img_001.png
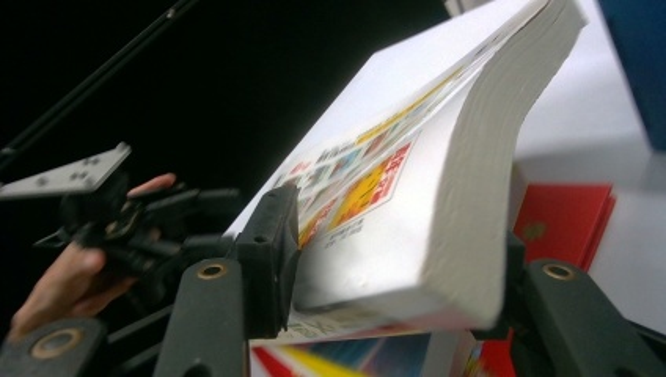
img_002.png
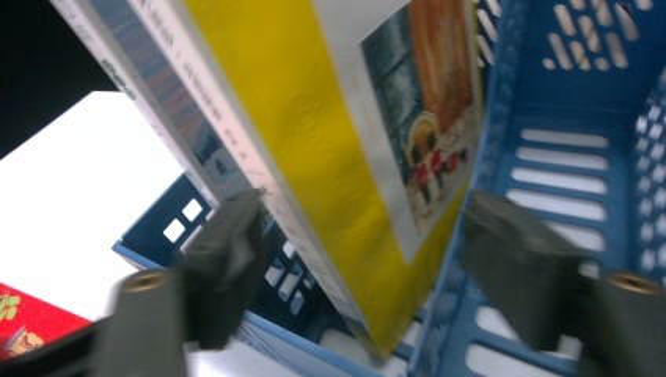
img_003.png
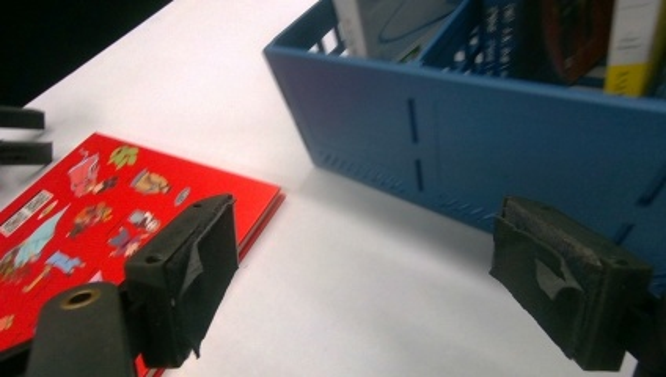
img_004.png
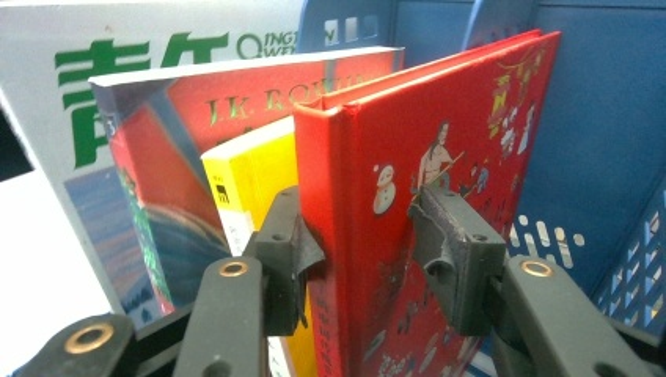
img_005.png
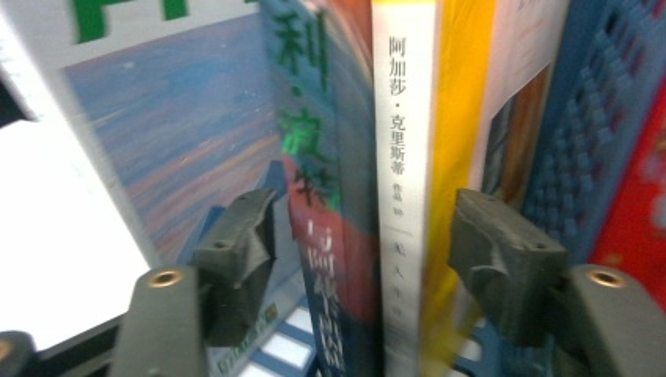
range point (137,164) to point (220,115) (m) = 0.038
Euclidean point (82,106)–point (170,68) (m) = 0.030
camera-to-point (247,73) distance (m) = 0.142
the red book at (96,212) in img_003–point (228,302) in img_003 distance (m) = 0.144
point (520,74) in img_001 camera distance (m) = 0.100
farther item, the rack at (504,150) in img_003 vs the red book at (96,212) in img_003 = red book
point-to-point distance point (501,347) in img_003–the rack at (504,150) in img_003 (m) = 0.084
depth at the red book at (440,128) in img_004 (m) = 0.093
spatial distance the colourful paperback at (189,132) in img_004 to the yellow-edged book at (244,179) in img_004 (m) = 0.027
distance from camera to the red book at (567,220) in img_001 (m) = 0.160
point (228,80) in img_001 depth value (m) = 1.245
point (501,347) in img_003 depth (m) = 0.144
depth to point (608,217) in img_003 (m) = 0.123
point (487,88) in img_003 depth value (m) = 0.114
